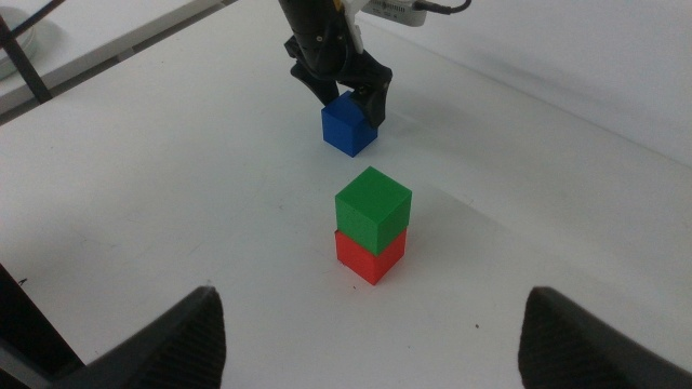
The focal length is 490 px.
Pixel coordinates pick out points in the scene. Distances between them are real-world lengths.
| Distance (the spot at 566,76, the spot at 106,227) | 57.7 centimetres. |
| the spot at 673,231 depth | 53.0 centimetres. |
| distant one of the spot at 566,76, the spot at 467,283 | The spot at 566,76. |
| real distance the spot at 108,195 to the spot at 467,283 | 41.3 centimetres. |
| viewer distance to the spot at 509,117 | 64.5 centimetres. |
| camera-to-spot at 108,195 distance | 56.8 centimetres. |
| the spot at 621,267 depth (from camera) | 50.3 centimetres. |
